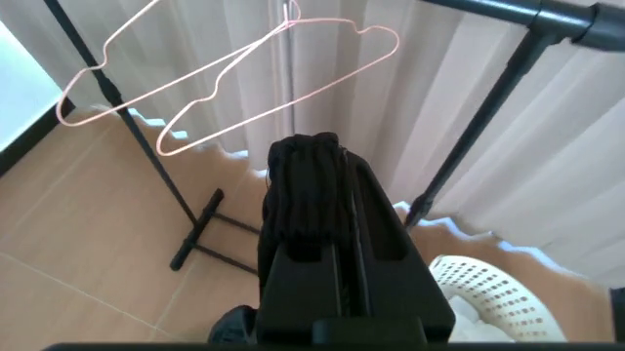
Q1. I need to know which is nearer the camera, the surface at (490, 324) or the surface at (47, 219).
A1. surface at (490, 324)

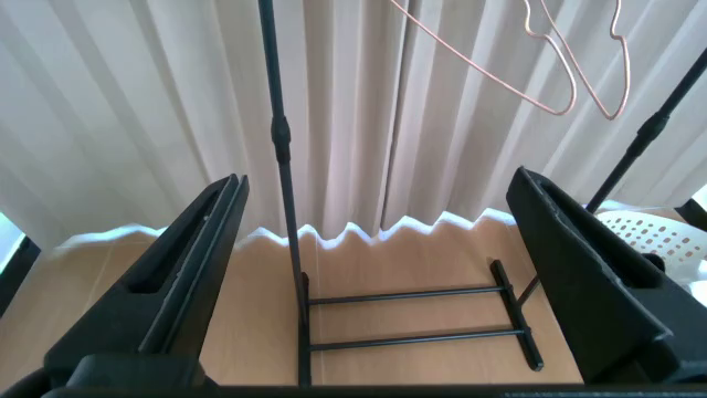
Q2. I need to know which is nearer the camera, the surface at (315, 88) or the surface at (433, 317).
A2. surface at (315, 88)

